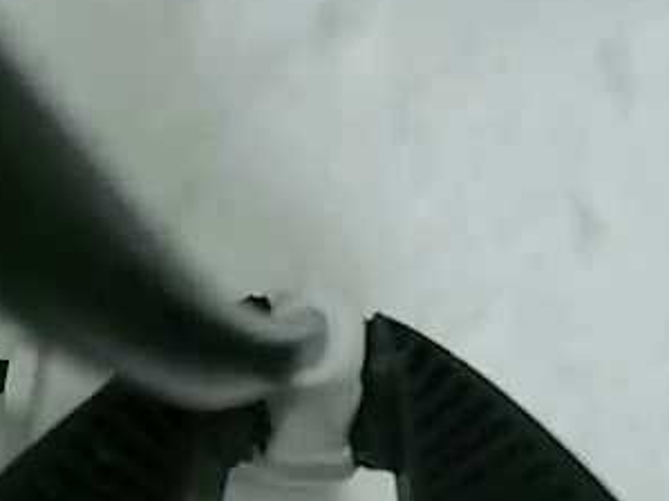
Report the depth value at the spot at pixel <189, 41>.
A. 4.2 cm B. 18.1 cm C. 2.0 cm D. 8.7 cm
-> B
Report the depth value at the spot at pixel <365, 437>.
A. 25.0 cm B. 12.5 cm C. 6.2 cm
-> B
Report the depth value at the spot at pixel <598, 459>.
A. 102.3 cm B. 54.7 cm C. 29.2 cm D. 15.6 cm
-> D
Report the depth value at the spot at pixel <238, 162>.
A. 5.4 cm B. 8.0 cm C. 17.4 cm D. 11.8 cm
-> C
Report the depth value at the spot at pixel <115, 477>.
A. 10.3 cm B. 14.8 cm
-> A
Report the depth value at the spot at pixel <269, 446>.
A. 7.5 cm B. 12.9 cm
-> B
